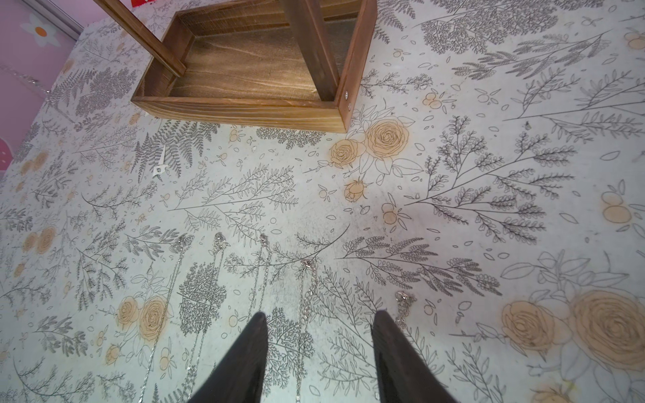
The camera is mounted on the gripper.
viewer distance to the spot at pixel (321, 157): 21.7 centimeters
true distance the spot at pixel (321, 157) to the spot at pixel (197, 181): 15.0 centimeters
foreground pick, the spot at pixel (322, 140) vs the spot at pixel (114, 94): the spot at pixel (322, 140)
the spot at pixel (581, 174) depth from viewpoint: 15.1 centimeters
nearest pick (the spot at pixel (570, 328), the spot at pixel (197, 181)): the spot at pixel (570, 328)
